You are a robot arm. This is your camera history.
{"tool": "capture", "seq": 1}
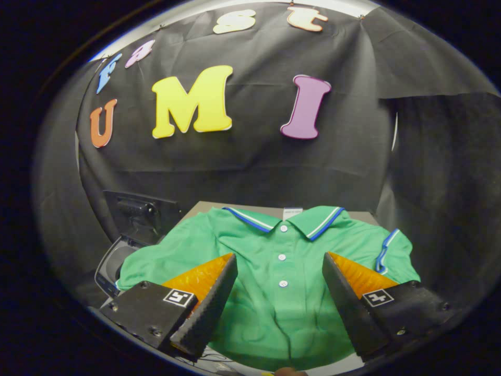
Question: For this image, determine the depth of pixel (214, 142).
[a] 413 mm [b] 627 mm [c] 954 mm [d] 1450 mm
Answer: b

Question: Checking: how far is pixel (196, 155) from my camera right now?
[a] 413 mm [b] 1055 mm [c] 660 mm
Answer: c

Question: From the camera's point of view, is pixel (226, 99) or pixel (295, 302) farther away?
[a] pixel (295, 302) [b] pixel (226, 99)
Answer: b

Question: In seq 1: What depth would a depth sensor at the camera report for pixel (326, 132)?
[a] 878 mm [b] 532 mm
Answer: b

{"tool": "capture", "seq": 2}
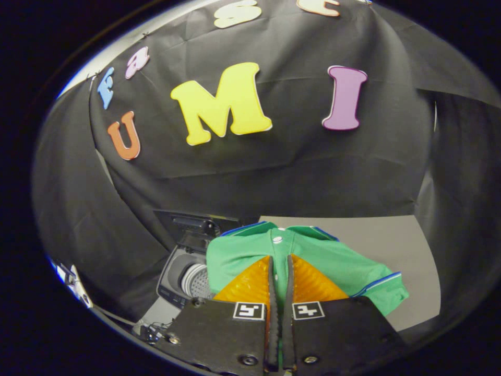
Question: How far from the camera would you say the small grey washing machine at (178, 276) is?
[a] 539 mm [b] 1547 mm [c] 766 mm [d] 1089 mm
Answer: a

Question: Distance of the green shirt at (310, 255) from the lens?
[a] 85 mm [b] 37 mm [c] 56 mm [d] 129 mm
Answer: d

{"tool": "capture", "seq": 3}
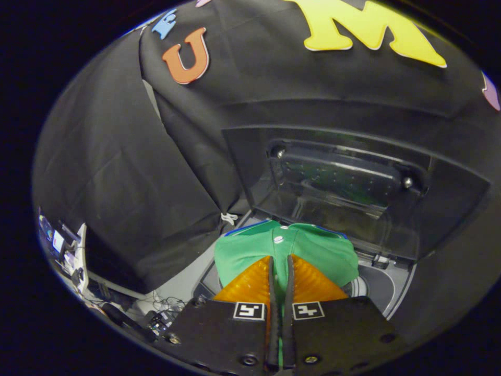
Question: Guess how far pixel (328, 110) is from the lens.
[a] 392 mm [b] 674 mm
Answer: a

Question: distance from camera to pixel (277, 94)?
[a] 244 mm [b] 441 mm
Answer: b

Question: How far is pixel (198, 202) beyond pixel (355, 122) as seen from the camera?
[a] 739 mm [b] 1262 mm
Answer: a

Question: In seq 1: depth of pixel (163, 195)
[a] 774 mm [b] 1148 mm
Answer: a

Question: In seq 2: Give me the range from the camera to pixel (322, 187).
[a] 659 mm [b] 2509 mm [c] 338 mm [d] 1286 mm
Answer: a

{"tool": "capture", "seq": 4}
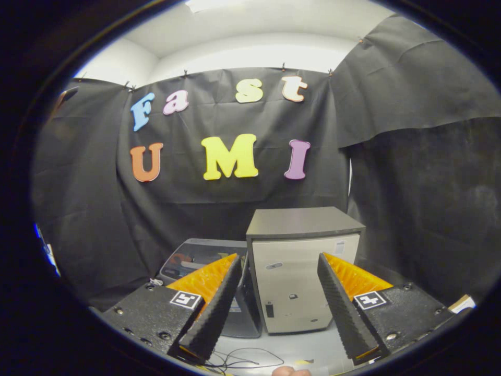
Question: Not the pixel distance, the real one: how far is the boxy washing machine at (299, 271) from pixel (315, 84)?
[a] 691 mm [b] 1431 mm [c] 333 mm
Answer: b

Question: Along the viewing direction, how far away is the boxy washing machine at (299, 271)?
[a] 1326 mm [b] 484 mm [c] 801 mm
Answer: b

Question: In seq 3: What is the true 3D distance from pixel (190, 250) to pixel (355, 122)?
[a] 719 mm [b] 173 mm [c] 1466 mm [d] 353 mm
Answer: c

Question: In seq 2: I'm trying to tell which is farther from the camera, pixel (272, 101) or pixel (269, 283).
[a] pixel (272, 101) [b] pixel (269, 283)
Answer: a

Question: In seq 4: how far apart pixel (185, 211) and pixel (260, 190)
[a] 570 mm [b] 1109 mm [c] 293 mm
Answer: a

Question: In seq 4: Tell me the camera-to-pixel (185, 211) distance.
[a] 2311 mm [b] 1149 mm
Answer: b

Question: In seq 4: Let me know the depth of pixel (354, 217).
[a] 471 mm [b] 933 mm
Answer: b

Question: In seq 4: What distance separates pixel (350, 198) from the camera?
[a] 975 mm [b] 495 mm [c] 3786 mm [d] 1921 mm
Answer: a

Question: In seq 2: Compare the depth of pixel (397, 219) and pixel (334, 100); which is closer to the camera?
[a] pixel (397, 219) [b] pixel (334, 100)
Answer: a

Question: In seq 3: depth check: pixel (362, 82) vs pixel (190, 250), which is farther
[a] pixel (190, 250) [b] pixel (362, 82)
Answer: a

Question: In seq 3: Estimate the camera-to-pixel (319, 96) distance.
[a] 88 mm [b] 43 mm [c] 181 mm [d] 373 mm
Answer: d

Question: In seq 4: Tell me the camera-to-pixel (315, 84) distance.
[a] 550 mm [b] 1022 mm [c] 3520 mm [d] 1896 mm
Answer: b

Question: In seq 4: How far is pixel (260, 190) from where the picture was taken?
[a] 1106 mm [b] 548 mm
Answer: a

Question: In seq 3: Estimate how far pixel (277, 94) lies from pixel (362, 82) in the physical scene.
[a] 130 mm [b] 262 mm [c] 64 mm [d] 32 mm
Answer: b

